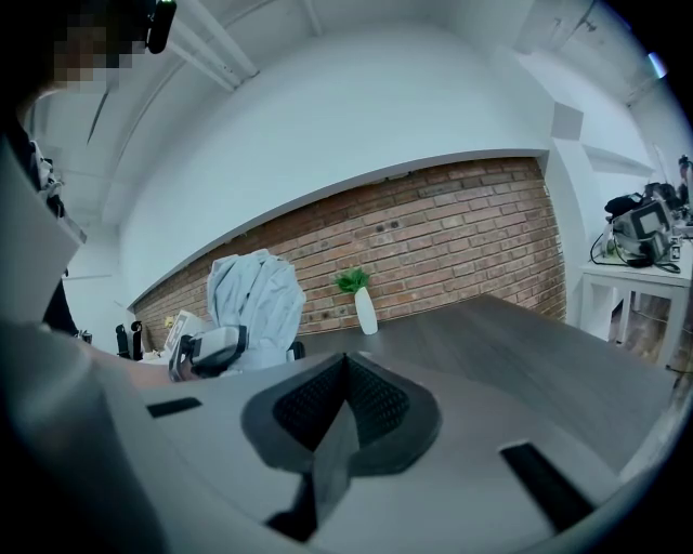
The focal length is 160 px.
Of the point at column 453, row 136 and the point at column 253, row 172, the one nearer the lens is the point at column 453, row 136.
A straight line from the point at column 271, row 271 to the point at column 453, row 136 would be 0.913 m long.
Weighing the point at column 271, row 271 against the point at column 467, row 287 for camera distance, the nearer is the point at column 271, row 271.
